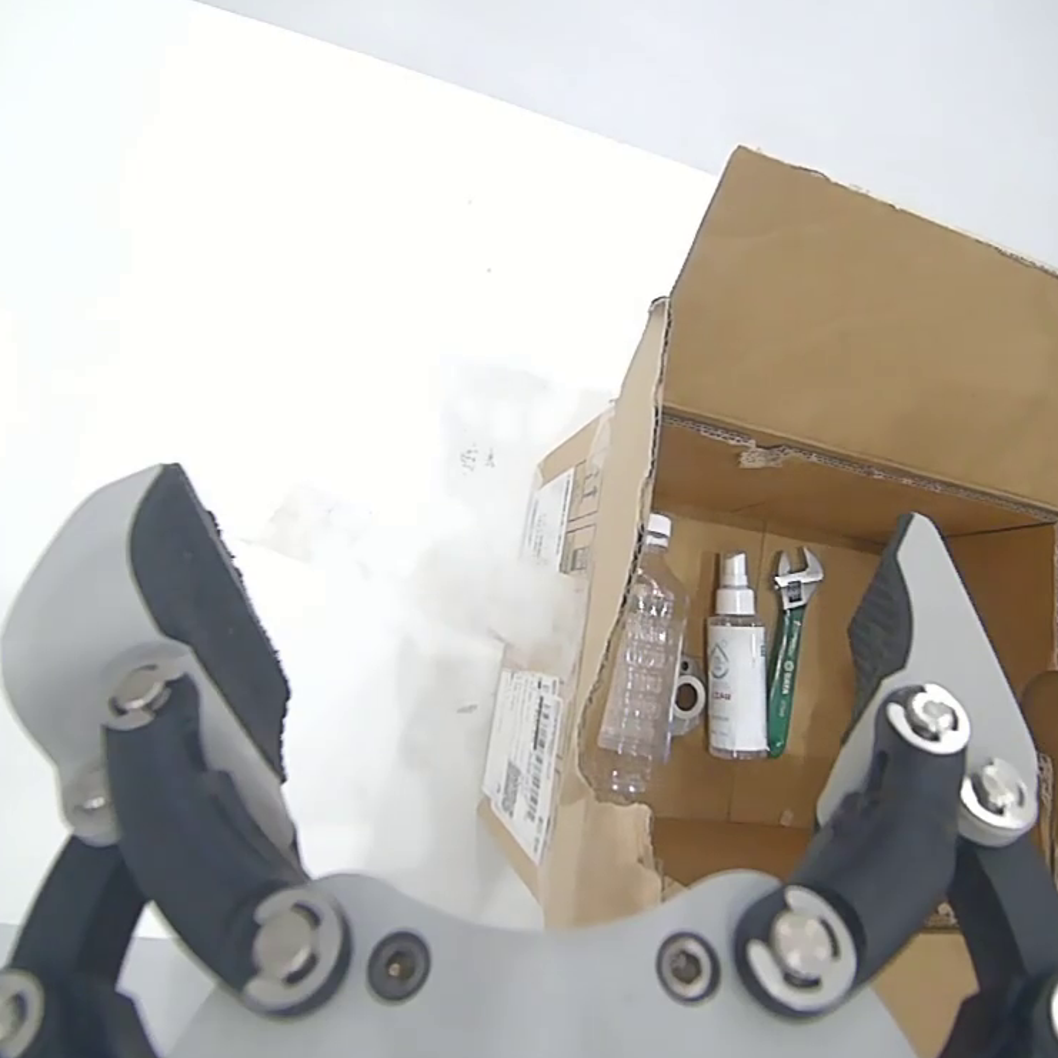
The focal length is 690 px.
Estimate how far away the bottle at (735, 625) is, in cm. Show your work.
Actual size ≈ 13.7 cm
Endpoints: (734, 554), (737, 758)
Size in the image = √((737 - 734)² + (758 - 554)²) = 204 px
Depth = focal length · actual size / size in the image = 690 · 13.7 / 204 = 46.3 cm
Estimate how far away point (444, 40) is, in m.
1.189
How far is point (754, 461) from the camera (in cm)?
36.9
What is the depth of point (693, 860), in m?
0.383
